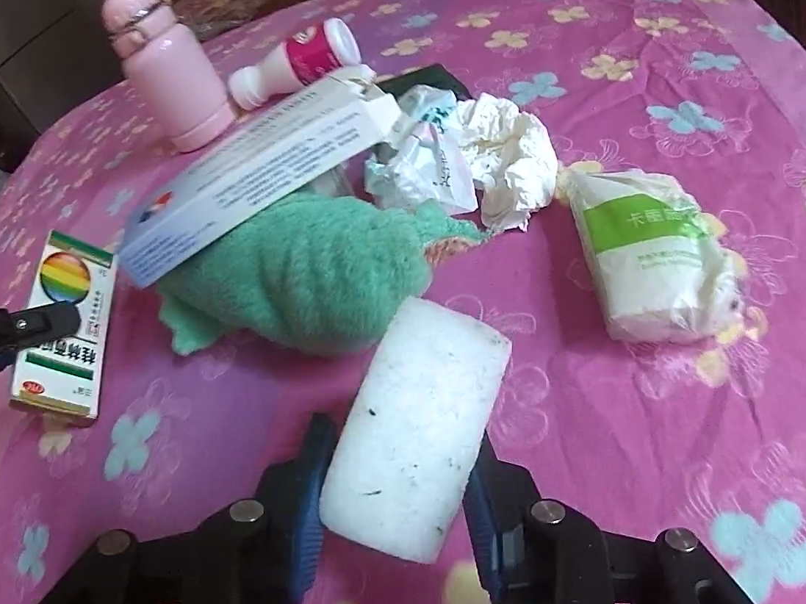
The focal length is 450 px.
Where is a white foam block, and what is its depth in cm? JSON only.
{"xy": [410, 442], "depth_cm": 9.1}
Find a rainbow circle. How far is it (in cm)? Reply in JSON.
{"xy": [62, 273], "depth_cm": 20.5}
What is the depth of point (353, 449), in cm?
9.1
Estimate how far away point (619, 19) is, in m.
0.28
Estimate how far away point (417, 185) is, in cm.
15.8
